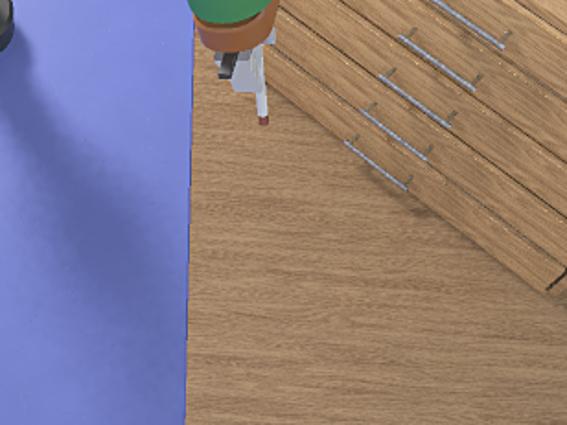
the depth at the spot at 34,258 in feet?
2.9

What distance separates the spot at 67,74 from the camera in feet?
3.2

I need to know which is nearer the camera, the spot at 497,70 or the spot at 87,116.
spot at 87,116

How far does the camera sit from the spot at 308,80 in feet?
6.0

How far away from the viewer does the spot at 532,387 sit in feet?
5.8

